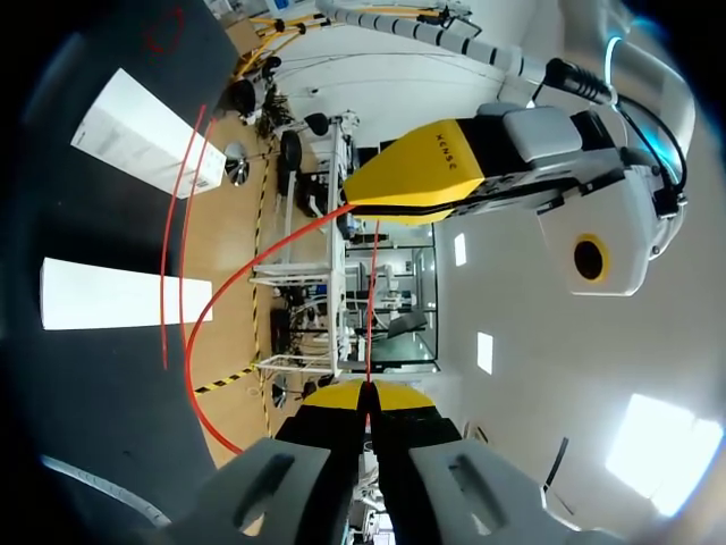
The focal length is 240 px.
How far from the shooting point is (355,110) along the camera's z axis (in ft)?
8.23

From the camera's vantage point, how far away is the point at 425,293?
19.309ft

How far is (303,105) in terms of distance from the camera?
7.515 feet

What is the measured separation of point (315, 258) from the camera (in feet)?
12.11

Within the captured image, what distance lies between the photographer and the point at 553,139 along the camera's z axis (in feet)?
0.20

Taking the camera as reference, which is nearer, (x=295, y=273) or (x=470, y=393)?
(x=295, y=273)

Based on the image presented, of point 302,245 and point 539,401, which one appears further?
point 302,245

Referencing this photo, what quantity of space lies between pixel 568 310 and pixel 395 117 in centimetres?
299.9

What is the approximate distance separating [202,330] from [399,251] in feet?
17.15

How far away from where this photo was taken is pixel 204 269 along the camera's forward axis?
1.27 m

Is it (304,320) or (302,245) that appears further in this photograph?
(302,245)

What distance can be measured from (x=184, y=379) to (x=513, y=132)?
0.54m

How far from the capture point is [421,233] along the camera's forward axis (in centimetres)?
594.0

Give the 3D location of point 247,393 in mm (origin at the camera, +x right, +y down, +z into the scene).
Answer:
(-984, 937, 1599)

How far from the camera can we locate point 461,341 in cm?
441.1

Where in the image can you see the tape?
(372,294)

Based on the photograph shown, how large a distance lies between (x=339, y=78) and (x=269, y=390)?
3289mm

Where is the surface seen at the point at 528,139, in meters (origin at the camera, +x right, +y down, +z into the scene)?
(0.058, -0.051, 0.062)
